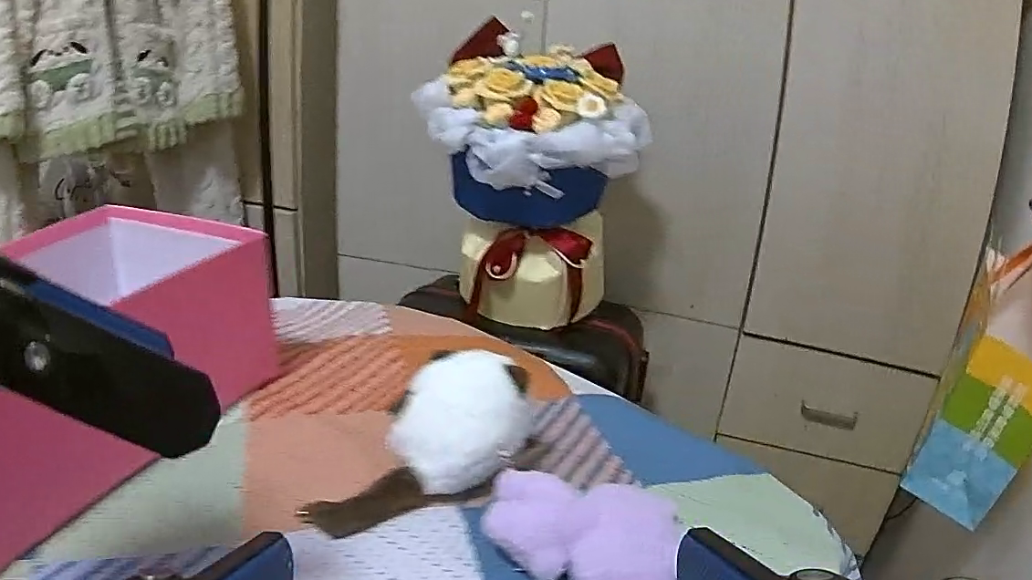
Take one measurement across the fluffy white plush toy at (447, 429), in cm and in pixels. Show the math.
Physical size ≈ 8.4 cm
Edge pixels: (405, 464), (523, 368)
Apparent size = √((523 - 405)² + (464 - 368)²) = 152 px
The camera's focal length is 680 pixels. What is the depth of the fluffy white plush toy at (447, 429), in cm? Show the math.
Depth = focal length × physical size / apparent size = 680 × 8.4 / 152 = 37.6 cm
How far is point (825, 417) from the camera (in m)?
1.006
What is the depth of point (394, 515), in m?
0.361
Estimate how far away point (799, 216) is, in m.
0.886
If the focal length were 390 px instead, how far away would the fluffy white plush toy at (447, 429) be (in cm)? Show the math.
Depth = focal length × physical size / apparent size = 390 × 8.4 / 152 = 21.6 cm
